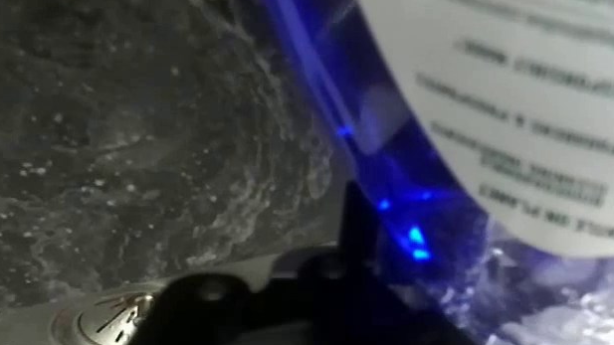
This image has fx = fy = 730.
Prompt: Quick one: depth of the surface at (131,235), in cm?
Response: 20.9 centimetres.

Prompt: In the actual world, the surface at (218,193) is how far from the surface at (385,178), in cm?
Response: 7.7 centimetres.

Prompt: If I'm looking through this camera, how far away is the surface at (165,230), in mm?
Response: 208 millimetres.

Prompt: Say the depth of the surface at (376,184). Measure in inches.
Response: 5.3 inches.

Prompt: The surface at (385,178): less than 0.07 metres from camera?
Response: No.

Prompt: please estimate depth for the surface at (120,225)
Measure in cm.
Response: 20.5 centimetres.

